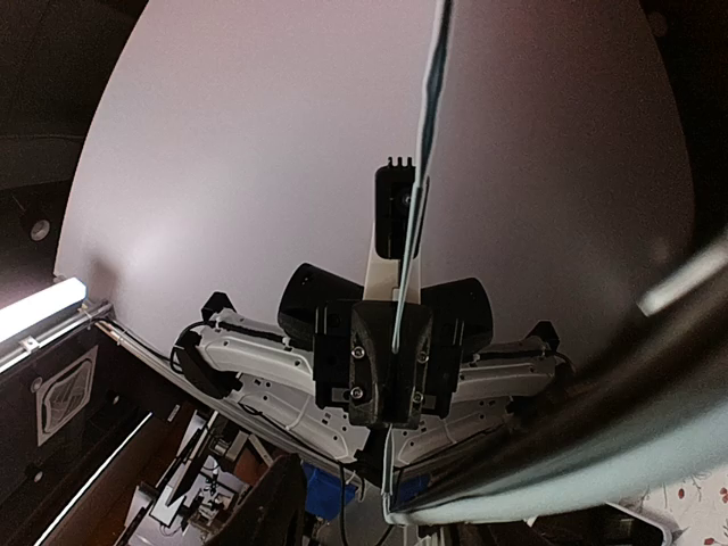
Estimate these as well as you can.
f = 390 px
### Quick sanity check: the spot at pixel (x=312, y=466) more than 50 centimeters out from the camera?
yes

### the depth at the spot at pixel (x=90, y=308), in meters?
It's about 0.713 meters away.

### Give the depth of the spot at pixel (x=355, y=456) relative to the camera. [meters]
About 0.483 meters.

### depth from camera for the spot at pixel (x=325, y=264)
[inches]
27.3 inches or so.

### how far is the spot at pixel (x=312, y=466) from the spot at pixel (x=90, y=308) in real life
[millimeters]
Somewhere around 631 millimeters.

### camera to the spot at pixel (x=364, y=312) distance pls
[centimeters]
Its depth is about 18.7 centimeters.

